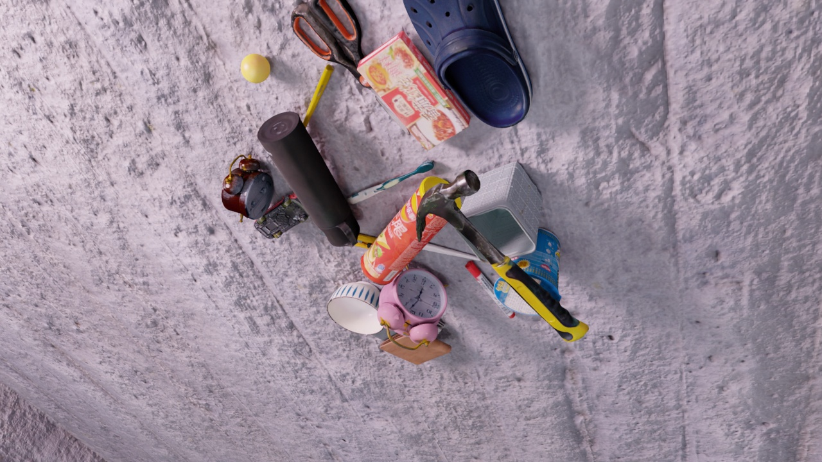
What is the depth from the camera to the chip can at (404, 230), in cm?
94.4
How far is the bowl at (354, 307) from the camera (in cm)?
113.9
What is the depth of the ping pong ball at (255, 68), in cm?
82.8
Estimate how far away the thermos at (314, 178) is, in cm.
92.0
